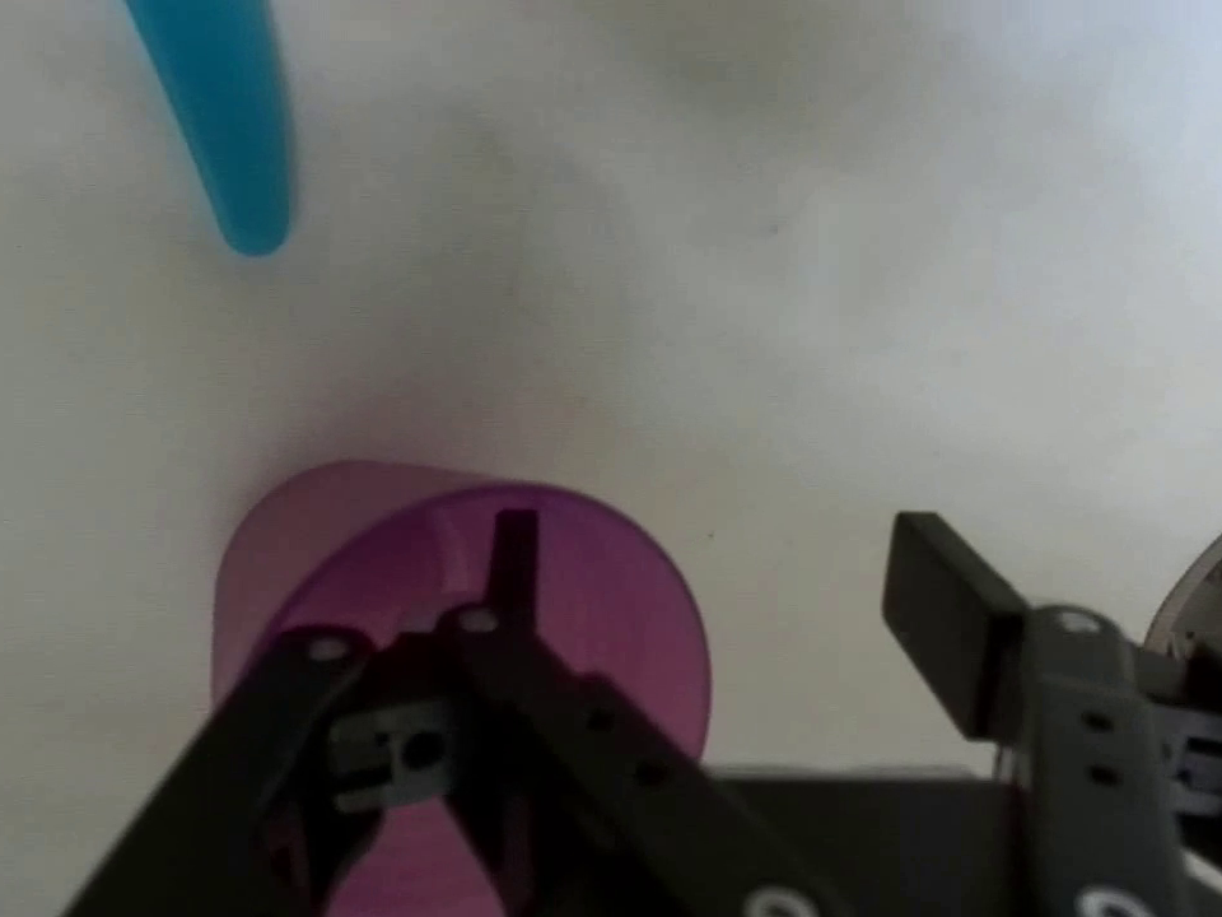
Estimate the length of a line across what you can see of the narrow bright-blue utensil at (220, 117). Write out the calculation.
Physical size ≈ 2.0 cm
Edges: (181, 134), (288, 88)
Size in pixels = √((288 − 181)² + (134 − 88)²) = 116 px
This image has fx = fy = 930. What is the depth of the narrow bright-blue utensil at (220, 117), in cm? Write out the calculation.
Depth = focal length × physical size / size in pixels = 930 × 2.0 / 116 = 16.0 cm
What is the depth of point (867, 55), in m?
0.186
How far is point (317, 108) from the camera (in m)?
0.166
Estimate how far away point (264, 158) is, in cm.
16.4
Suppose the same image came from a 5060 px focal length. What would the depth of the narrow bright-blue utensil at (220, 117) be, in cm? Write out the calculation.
Depth = focal length × physical size / size in pixels = 5060 × 2.0 / 116 = 87.2 cm
